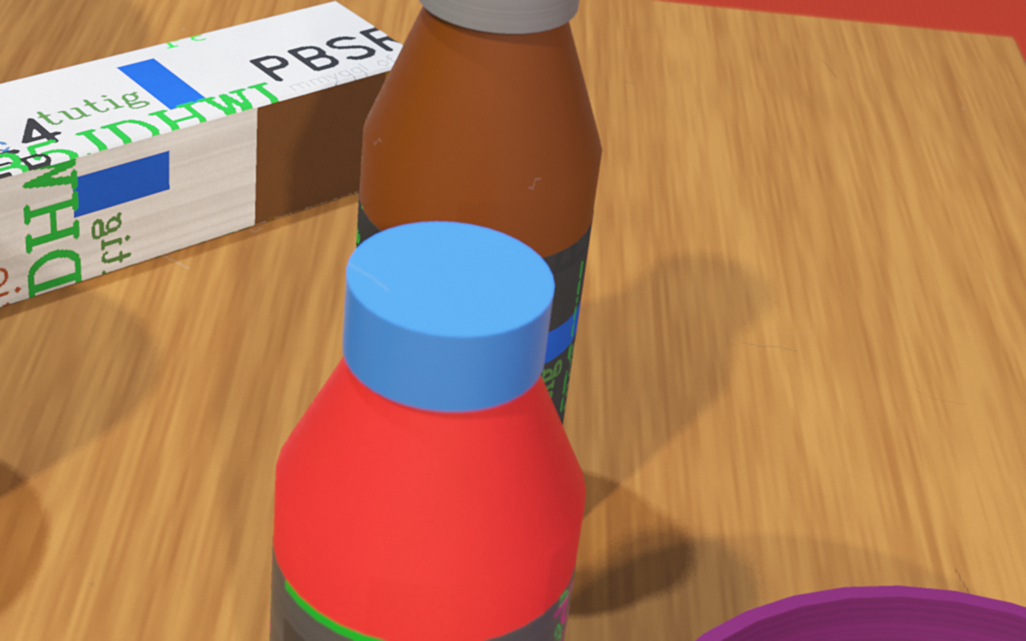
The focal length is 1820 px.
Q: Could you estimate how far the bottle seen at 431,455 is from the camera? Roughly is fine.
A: 259mm
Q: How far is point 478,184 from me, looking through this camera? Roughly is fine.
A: 330mm
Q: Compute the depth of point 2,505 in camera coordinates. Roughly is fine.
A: 394mm
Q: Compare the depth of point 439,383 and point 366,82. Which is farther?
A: point 366,82
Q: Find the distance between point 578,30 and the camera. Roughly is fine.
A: 620mm
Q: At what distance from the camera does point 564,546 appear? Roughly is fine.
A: 274mm
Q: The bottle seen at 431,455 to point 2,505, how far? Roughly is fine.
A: 168mm
